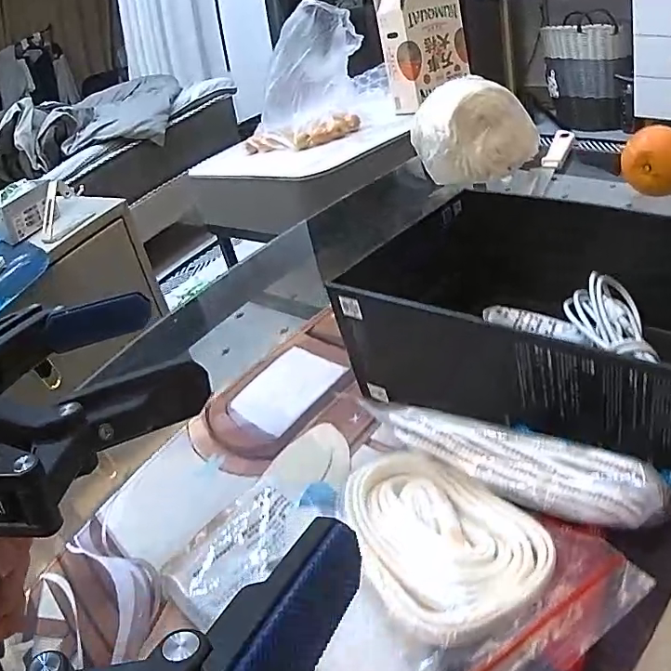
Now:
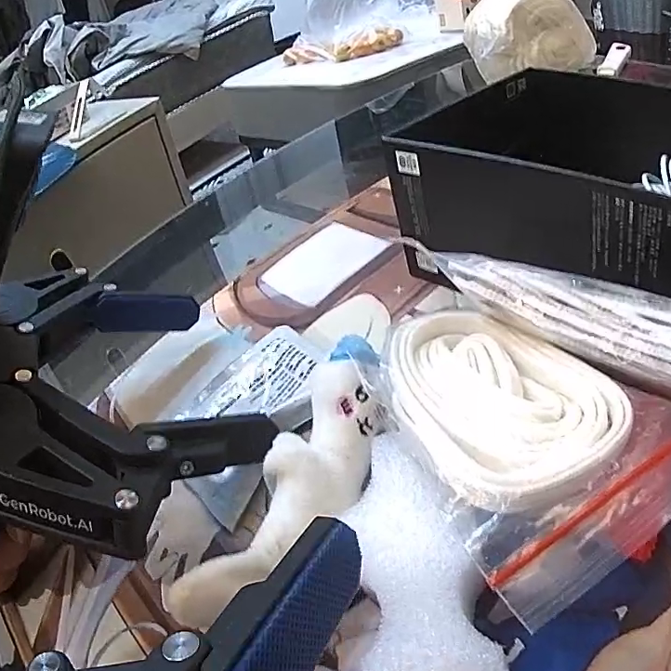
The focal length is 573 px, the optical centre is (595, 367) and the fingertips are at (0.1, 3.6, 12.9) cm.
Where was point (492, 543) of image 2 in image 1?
out of view
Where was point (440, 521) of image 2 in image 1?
[397, 649]
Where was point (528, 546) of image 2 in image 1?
out of view
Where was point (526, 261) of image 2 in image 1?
[458, 411]
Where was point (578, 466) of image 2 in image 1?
[507, 605]
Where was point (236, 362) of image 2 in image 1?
[230, 508]
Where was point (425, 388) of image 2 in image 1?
[376, 535]
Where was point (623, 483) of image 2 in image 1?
[547, 617]
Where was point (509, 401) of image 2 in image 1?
[447, 547]
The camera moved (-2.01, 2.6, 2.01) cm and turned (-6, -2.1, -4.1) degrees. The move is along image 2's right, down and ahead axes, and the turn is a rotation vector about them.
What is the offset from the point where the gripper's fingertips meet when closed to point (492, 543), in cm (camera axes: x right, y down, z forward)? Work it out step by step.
In image 1: out of view, so can't triangulate
Depth by eye ≈ 12.5 cm
Right of the camera ≈ -2.4 cm
Down from the camera ≈ 4.0 cm
Offset = (right, down, depth) - fingertips = (-2.4, 4.0, 12.5) - (0.1, 3.6, 12.9) = (-2.5, 0.4, -0.4) cm
Would closing now pinch that exact spot? maybe
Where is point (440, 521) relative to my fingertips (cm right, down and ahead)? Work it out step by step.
In image 1: (397, 649)
Lens distortion: too large to triangulate
Depth by eye ≈ 15.1 cm
Right of the camera ≈ -4.3 cm
Down from the camera ≈ 4.3 cm
Offset = (right, down, depth) - fingertips = (-4.3, 4.3, 15.1) - (0.1, 3.6, 12.9) = (-4.4, 0.7, 2.2) cm
Would closing now pinch that exact spot? no
